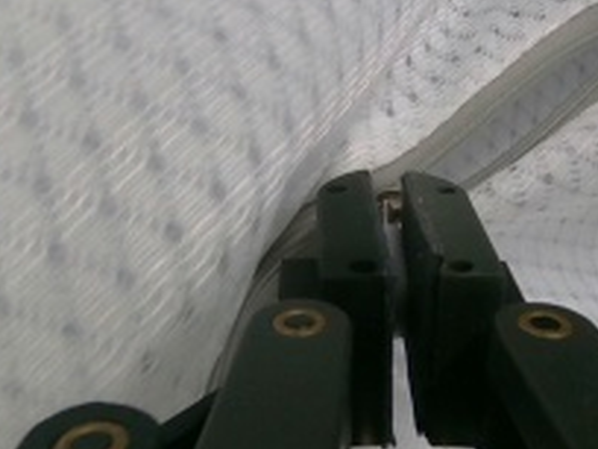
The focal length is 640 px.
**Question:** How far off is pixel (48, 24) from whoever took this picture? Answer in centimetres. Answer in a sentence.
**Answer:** Pixel (48, 24) appears at a camera distance of 12.2 centimetres.

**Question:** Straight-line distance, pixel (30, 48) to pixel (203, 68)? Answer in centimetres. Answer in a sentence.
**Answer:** The segment joining pixel (30, 48) and pixel (203, 68) has a length of 3.1 centimetres.

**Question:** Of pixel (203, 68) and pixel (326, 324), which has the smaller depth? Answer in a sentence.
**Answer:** Comparing pixel (203, 68) and pixel (326, 324), the smaller distance from the camera belongs to pixel (326, 324).

